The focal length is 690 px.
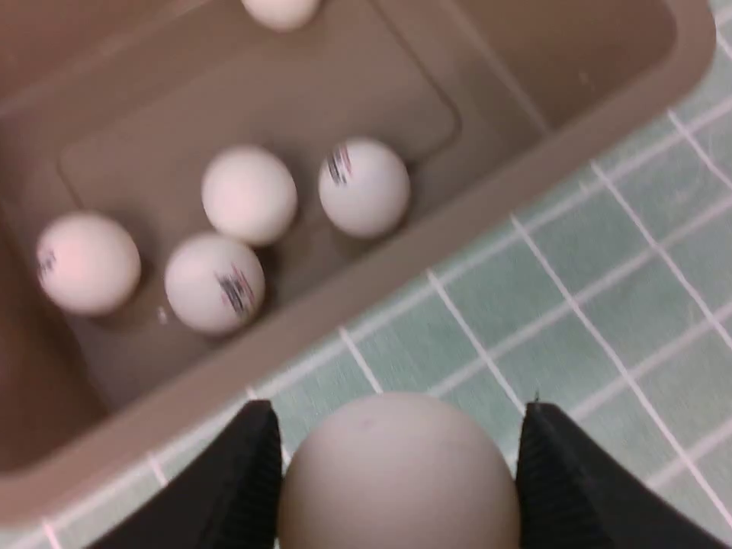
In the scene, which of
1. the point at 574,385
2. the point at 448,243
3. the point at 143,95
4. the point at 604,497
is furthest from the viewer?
the point at 143,95

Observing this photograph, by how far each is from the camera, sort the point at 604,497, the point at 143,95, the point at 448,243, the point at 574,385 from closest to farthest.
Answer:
the point at 604,497
the point at 448,243
the point at 574,385
the point at 143,95

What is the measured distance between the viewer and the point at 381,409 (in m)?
0.109

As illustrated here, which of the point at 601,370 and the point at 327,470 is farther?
the point at 601,370

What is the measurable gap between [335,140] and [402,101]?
39 millimetres

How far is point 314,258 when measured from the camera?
30.9 cm

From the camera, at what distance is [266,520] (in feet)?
0.341

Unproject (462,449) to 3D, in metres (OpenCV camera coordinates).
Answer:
(0.015, 0.027, 0.105)

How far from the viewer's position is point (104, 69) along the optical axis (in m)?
0.339

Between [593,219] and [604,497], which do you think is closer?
[604,497]

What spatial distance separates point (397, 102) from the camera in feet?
1.101

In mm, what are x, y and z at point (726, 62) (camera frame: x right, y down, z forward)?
(178, -105, 338)

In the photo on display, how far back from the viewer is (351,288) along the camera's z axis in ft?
0.707

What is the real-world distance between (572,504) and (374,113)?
10.60 inches

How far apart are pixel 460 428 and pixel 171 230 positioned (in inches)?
9.23

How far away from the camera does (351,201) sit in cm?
27.5

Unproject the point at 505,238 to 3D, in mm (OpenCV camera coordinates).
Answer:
(63, -17, 312)

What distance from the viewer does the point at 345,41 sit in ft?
1.133

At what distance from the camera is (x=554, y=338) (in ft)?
0.981

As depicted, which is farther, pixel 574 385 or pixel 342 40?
pixel 342 40

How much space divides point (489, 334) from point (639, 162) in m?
0.112

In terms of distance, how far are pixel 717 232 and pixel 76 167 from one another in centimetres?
29.6

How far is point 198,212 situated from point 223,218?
0.041 m
